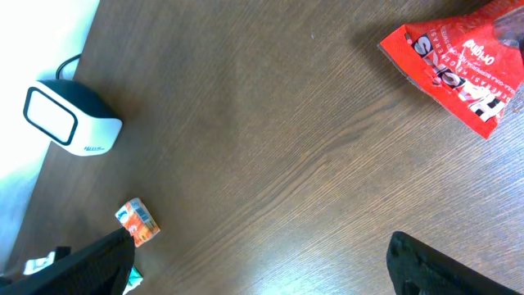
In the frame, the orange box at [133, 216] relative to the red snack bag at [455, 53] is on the left.
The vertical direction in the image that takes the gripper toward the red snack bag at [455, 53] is up.
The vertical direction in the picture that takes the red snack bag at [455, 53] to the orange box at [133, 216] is down.
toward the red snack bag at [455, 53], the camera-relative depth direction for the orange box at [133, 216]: closer
